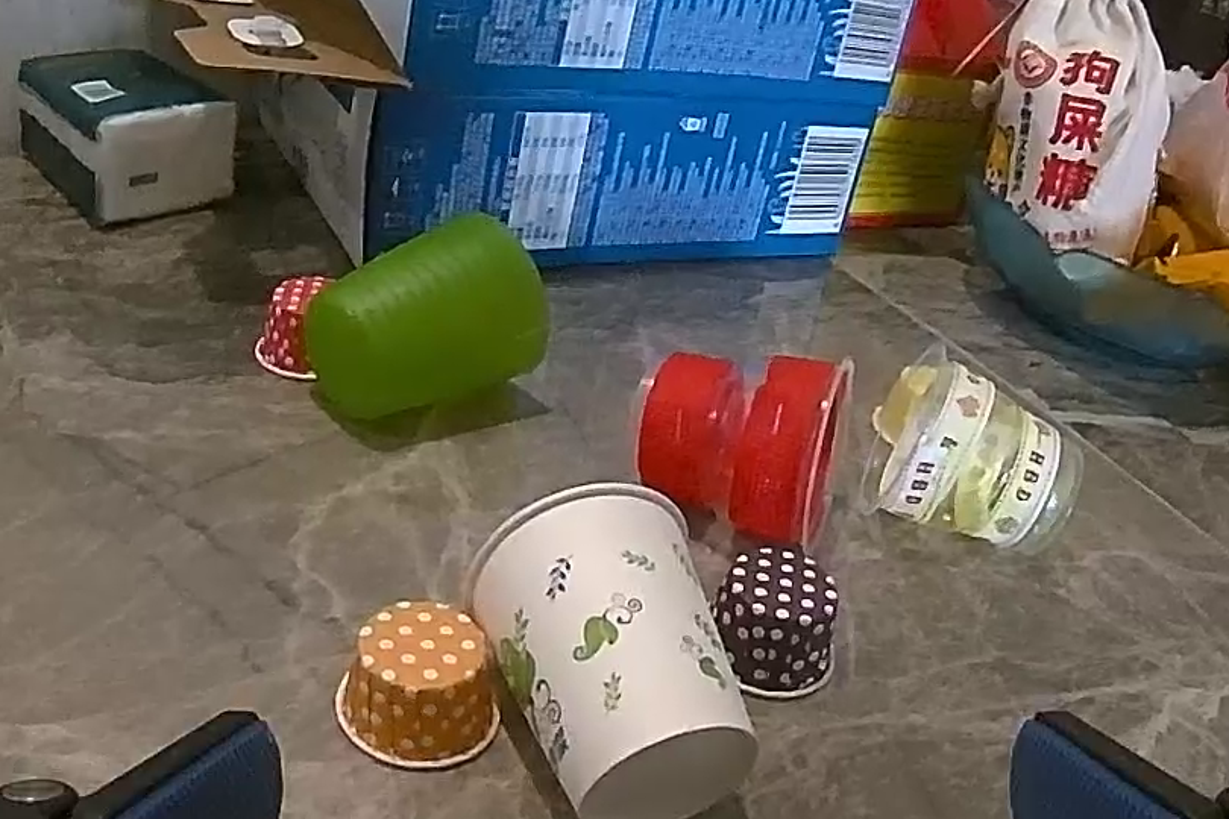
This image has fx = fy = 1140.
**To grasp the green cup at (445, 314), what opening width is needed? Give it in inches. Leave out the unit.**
2.6

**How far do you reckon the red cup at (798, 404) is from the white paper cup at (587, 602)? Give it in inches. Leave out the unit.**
5.3

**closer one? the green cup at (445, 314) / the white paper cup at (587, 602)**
white paper cup

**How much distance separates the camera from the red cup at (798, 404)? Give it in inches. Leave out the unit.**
15.9

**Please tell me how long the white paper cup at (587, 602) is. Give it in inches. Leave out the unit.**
3.9

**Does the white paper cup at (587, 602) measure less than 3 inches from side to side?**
Yep.

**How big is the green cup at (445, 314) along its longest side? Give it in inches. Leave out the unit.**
3.9

